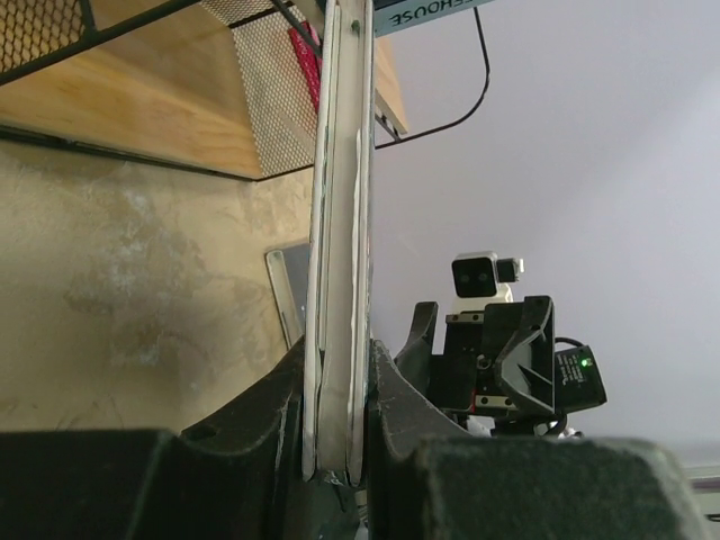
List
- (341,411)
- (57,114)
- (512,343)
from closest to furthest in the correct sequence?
(341,411)
(57,114)
(512,343)

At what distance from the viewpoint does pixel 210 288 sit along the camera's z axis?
34.7 cm

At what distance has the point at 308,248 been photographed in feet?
1.70

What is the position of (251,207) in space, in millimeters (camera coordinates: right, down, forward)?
(-117, -66, 442)

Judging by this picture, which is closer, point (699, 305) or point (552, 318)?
point (552, 318)

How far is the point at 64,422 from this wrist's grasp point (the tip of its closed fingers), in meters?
0.16

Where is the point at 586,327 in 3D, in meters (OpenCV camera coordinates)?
(0.396, 0.098, 0.787)

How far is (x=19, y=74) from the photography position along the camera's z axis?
0.615 feet

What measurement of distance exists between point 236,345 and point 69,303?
0.514 feet

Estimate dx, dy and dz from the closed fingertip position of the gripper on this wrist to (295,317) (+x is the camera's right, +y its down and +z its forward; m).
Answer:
(-0.067, 0.022, 0.308)

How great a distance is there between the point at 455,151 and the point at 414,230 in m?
0.16

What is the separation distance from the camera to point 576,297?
0.79 m

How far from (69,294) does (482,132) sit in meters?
0.72

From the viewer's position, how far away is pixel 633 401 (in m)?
0.79

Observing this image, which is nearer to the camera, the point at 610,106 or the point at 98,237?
the point at 98,237

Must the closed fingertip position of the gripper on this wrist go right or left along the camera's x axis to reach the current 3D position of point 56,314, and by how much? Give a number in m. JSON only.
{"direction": "left", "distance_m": 0.147}

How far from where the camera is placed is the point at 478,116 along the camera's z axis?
0.79m

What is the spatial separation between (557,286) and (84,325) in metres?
0.75

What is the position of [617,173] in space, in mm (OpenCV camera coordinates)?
(431, -172, 750)

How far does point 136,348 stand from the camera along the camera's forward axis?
0.858 feet

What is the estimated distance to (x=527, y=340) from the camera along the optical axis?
319mm

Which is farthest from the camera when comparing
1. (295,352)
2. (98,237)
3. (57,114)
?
(98,237)

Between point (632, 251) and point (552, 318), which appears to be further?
point (632, 251)

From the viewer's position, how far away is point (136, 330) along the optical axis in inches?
10.40

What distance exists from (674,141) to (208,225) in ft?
2.50

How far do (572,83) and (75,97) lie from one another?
76.4 cm

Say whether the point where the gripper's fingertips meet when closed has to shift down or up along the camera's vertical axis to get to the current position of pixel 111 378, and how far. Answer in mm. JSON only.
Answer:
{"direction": "down", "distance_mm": 34}
